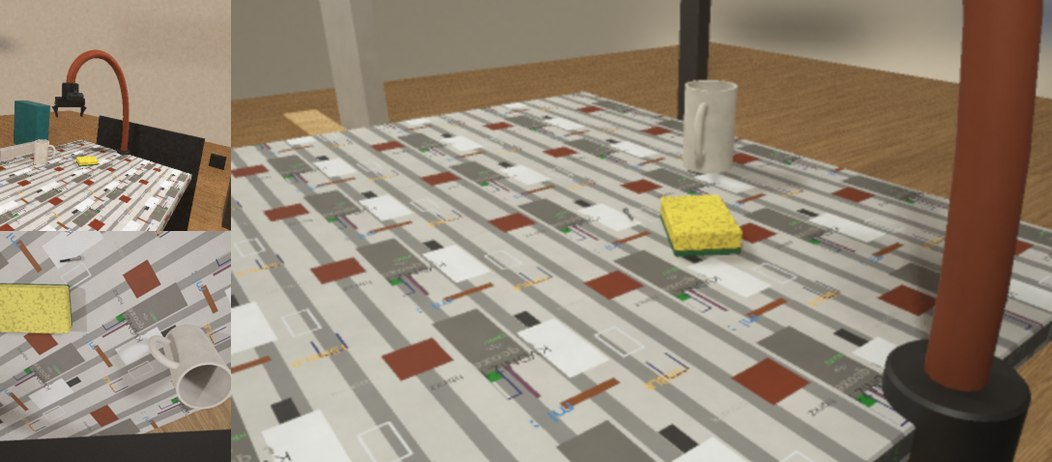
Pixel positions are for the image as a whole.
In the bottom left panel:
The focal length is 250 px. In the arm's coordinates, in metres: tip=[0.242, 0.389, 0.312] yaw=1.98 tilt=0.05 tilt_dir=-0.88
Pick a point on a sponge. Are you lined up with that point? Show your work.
Sponge: pixel (32, 307)
Where the gripper would land: (122, 271)
Gap right in the picture ≈ -0.126 m
Gap up in the picture ≈ -0.039 m
Picture right, in the arm's axes = (cos(yaw), sin(yaw)) = (cos(1.98), sin(1.98)) = (-0.398, 0.917)
Picture up, in the arm's axes = (-sin(yaw), cos(yaw)) = (-0.917, -0.398)
Move = gap right × picture right + gap up × picture up = -0.126 × (-0.398, 0.917) + (-0.039) × (-0.917, -0.398) = (0.086, -0.100) m
New position = tip + move = (0.242, 0.389) + (0.086, -0.100) = (0.328, 0.289) m
Length of the move = √(0.086² + (-0.100)²) = 0.132 m
Lined up (within 0.02 m)? 0.132 ≥ 0.02, so no
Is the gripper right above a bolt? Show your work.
Bolt: pixel (71, 259)
Where the gripper would land: (122, 271)
Gap right in the picture ≈ -0.068 m
Gap up in the picture ≈ 0.020 m
Picture right, in the arm's axes = (cos(yaw), sin(yaw)) = (cos(1.98), sin(1.98)) = (-0.398, 0.917)
Picture up, in the arm's axes = (-sin(yaw), cos(yaw)) = (-0.917, -0.398)
Move = gap right × picture right + gap up × picture up = -0.068 × (-0.398, 0.917) + 0.020 × (-0.917, -0.398) = (0.009, -0.070) m
New position = tip + move = (0.242, 0.389) + (0.009, -0.070) = (0.251, 0.319) m
Length of the move = √(0.009² + (-0.070)²) = 0.071 m
Lined up (within 0.02 m)? 0.071 ≥ 0.02, so no
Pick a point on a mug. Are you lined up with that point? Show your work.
Mug: pixel (190, 355)
Where the gripper would land: (122, 271)
Gap right in the picture ≈ 0.077 m
Gap up in the picture ≈ -0.086 m
Picture right, in the arm's axes = (cos(yaw), sin(yaw)) = (cos(1.98), sin(1.98)) = (-0.398, 0.917)
Picture up, in the arm's axes = (-sin(yaw), cos(yaw)) = (-0.917, -0.398)
Move = gap right × picture right + gap up × picture up = 0.077 × (-0.398, 0.917) + (-0.086) × (-0.917, -0.398) = (0.048, 0.105) m
New position = tip + move = (0.242, 0.389) + (0.048, 0.105) = (0.290, 0.494) m
Length of the move = √(0.048² + 0.105²) = 0.115 m
Lined up (within 0.02 m)? 0.115 ≥ 0.02, so no
